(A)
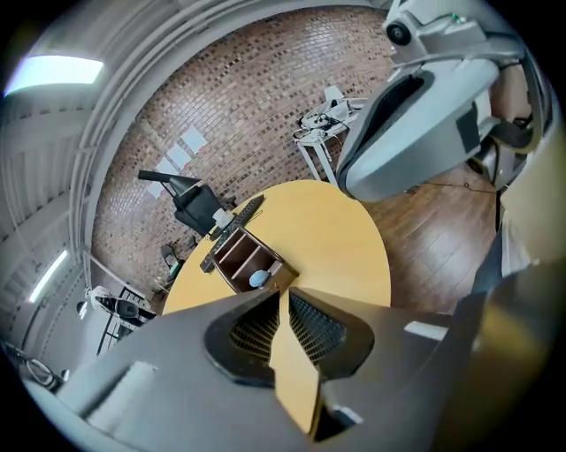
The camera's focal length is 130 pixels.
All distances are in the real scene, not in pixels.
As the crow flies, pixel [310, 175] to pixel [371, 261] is 1.83 meters.
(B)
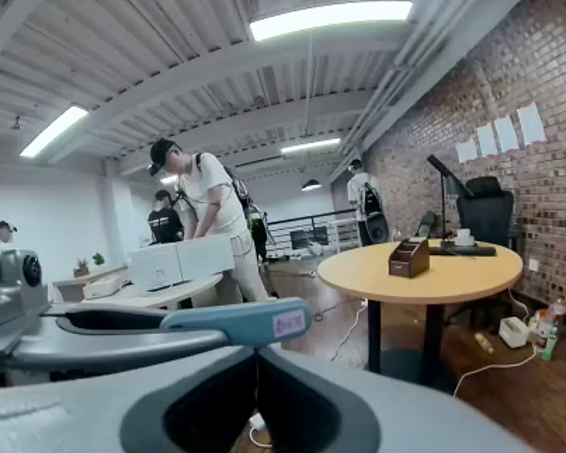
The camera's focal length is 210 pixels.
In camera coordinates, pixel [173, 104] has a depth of 2.72 meters.
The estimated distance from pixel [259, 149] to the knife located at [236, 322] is 5.48 meters.
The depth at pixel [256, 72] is 2.51 meters.
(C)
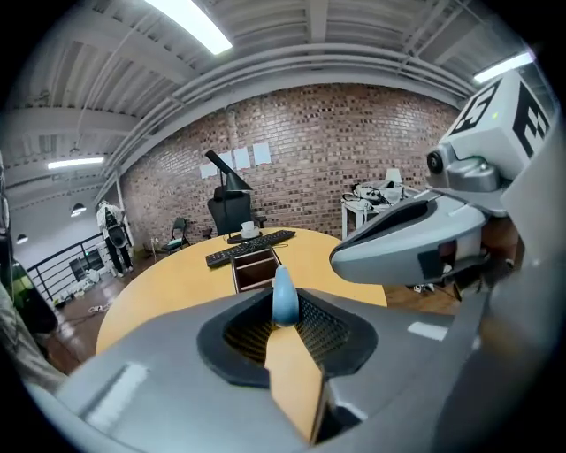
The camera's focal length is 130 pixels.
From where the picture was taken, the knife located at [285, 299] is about 0.09 meters away.
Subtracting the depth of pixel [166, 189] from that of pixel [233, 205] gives -0.54 meters.
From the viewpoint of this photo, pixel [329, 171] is 1.64 meters away.
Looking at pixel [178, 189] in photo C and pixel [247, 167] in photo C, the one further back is pixel [178, 189] in photo C.
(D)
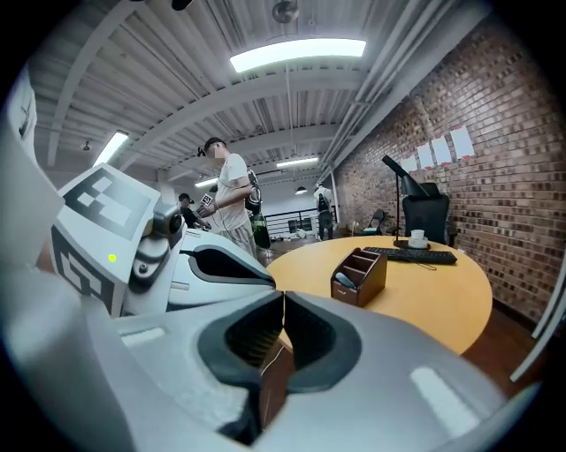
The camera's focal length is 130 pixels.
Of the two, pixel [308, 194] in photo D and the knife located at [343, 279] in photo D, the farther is pixel [308, 194] in photo D.
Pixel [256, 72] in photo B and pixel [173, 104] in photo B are 1.31 meters apart.
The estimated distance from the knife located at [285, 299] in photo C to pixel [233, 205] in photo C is 1.61 meters.
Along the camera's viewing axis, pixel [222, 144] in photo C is 1.72 meters out.
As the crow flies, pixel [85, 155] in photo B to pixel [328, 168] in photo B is 5.43 meters.
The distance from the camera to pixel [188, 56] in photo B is 1.94 meters.
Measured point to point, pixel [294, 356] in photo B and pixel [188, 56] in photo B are 2.93 meters apart.
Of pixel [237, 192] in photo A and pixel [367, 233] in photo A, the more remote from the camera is pixel [237, 192] in photo A.
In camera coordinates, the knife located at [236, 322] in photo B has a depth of 0.12 meters.
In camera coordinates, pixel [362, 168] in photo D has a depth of 2.83 meters.
